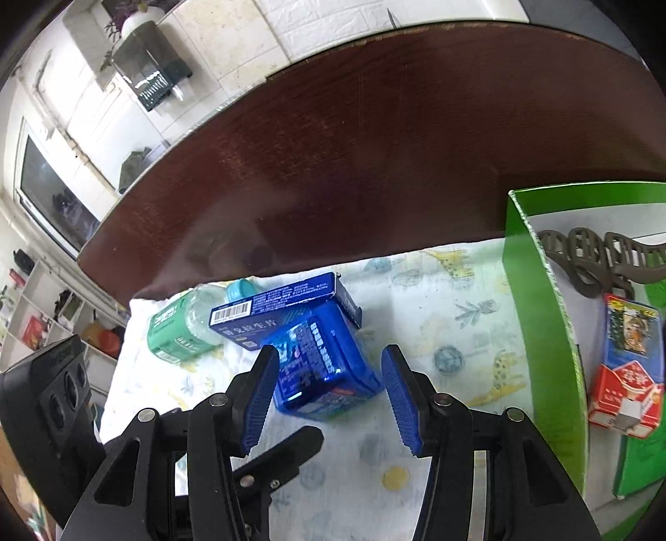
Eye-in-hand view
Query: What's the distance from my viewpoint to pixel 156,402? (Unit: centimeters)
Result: 24.3
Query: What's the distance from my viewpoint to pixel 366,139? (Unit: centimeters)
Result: 12.5
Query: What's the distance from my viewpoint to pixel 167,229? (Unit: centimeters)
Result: 20.4
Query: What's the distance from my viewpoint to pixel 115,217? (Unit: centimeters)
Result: 19.4
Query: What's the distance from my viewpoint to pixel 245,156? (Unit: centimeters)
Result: 14.2
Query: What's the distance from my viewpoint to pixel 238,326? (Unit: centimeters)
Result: 18.4
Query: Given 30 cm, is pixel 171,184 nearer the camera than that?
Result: yes
